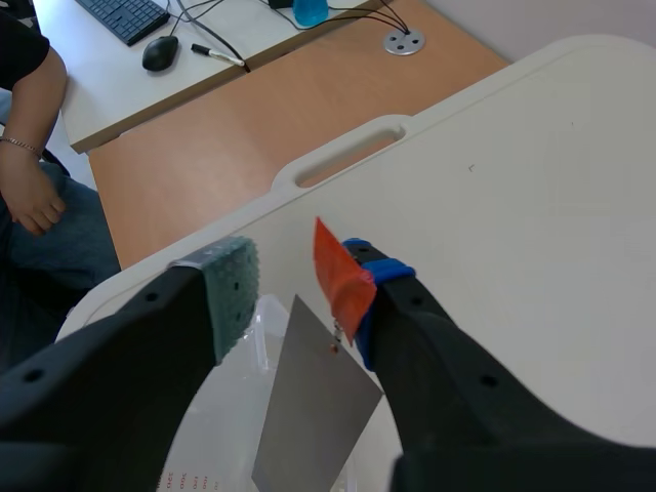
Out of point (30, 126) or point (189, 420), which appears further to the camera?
point (30, 126)

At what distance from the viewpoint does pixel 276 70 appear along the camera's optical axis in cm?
74.1

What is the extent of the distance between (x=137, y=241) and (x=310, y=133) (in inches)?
12.41

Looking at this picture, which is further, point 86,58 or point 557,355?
point 86,58

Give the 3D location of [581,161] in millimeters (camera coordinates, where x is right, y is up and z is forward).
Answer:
(184, 61, 295)

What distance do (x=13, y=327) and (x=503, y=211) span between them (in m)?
0.984

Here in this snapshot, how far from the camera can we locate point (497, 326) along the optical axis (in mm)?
248

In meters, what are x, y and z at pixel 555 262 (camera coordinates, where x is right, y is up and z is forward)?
(0.145, -0.012, 0.262)

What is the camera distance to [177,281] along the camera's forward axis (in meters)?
0.093

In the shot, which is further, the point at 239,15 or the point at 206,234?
the point at 239,15

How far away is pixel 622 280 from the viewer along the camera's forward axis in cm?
24.9

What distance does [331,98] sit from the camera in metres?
0.684

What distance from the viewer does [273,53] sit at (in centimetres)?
76.8

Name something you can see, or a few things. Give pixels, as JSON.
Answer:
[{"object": "orange handle", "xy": [340, 280]}, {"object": "flat grey metal plate", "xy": [309, 411]}]

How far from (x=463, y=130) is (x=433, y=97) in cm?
36.1

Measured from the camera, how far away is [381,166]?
1.050ft

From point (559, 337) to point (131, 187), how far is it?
645 millimetres

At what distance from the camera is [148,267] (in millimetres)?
302
